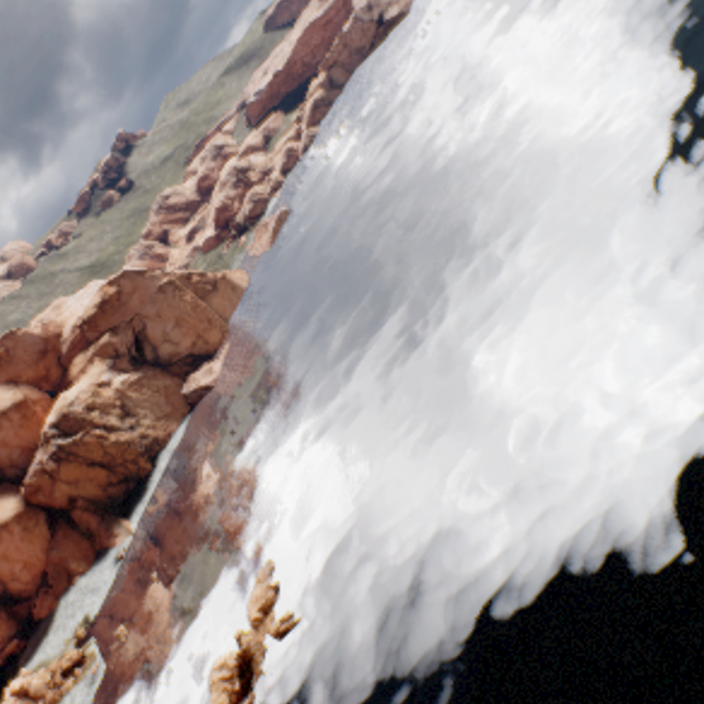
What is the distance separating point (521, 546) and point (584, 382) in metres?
10.1

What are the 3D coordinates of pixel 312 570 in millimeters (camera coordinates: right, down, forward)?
(-3357, 15923, 58660)

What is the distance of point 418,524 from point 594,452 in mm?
13259

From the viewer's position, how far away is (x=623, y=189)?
54.4m

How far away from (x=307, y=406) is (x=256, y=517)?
468 inches

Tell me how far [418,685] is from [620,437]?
16816 millimetres

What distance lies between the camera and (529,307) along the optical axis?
55.4 metres

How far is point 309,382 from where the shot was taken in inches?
3139

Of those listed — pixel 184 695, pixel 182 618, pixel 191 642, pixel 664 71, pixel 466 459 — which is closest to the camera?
pixel 466 459

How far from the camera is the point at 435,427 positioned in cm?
5629

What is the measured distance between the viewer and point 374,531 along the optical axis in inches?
2166

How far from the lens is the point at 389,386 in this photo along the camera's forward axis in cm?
6527

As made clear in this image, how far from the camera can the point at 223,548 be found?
73.8m

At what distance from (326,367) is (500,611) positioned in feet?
130

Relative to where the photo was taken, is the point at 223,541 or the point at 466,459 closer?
the point at 466,459

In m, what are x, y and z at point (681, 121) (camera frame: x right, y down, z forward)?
(21.10, -15.33, 53.52)

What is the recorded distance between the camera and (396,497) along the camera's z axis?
5525cm

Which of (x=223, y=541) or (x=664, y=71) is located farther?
(x=223, y=541)

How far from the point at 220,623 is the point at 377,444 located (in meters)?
20.6

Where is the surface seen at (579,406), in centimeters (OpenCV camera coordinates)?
(1224, 281, 4580)

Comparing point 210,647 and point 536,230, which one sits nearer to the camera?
point 536,230

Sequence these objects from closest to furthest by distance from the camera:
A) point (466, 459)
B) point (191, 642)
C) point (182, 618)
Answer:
point (466, 459) < point (191, 642) < point (182, 618)

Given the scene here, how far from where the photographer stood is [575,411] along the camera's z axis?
1806 inches
